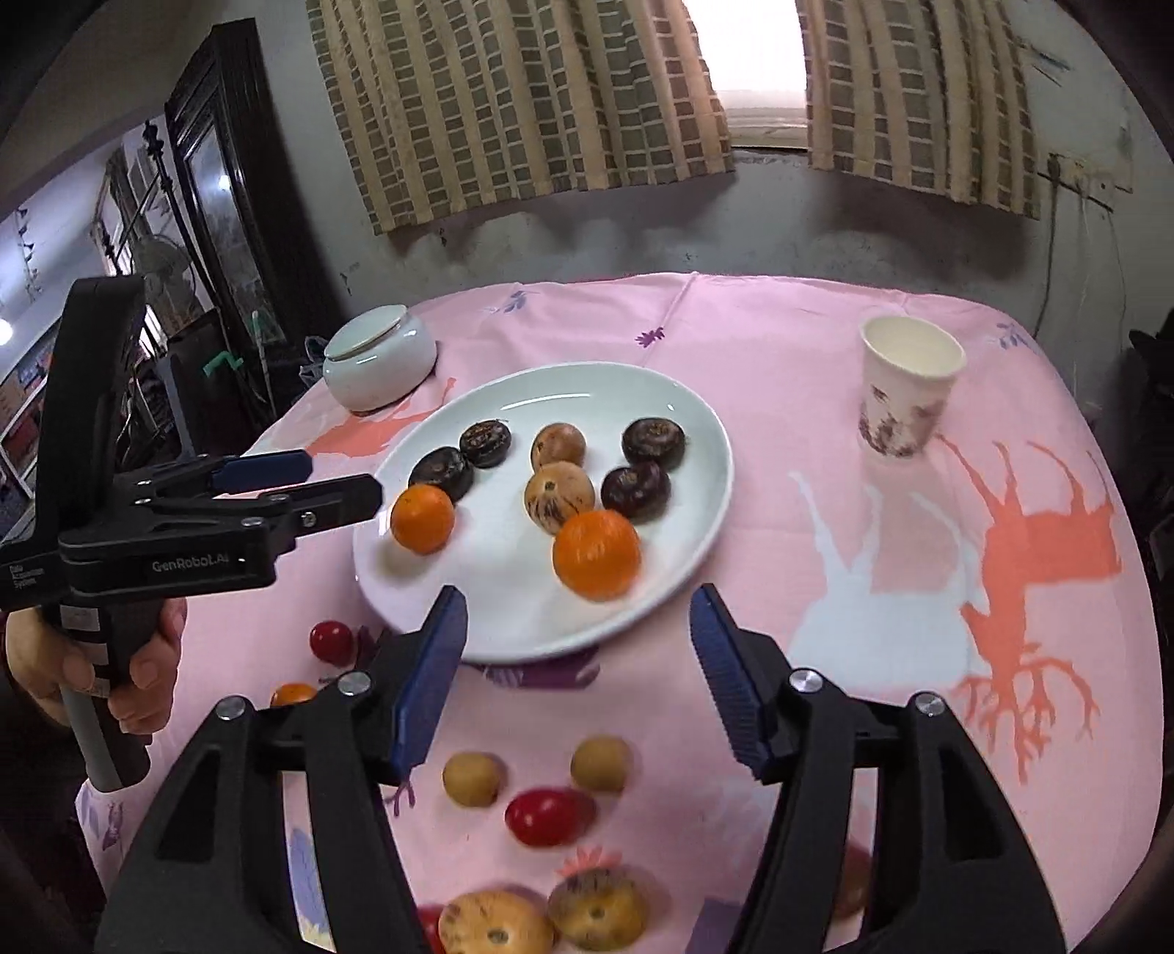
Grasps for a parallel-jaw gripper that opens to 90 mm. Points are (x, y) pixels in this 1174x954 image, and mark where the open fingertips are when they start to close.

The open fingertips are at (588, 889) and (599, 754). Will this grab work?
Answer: No

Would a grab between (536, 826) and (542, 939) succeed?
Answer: No

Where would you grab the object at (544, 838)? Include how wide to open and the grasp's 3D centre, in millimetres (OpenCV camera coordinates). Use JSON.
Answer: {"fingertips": [[547, 867], [550, 769]], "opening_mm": 50, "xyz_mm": [-15, 152, 160]}

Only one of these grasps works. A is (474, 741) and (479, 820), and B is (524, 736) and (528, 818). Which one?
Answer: A

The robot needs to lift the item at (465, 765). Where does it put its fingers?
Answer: [[467, 826], [489, 736]]

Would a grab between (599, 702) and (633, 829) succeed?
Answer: Yes

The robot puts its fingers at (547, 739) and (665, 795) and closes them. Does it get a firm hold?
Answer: Yes

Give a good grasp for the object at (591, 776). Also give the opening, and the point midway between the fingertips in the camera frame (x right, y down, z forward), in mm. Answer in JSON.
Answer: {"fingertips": [[539, 735], [674, 795]], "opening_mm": 70, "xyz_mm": [10, 130, 174]}

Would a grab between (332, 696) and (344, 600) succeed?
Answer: Yes

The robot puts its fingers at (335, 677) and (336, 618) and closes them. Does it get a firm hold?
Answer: Yes

